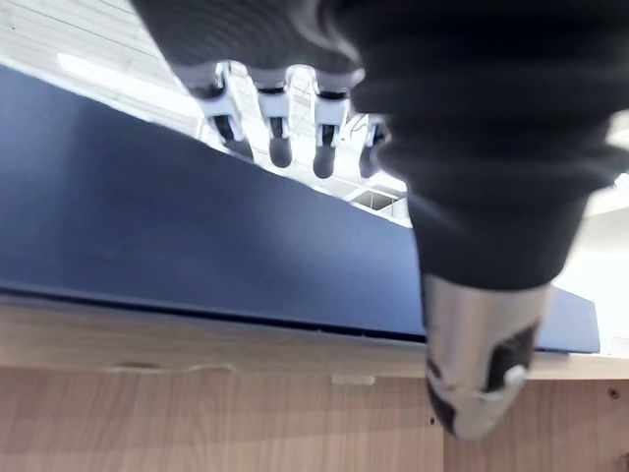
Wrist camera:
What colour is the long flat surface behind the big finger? It is dark blue.
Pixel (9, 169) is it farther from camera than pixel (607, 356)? no
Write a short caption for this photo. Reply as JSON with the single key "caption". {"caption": "A robot hand beside a blue panel, seen from below"}
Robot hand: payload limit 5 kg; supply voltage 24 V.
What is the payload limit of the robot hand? The robot hand's payload limit is 5 kg.
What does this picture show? It shows a close-up of a black and silver robotic hand in front of a long blue surface, with wood-grain panels below and a bright ceiling above.
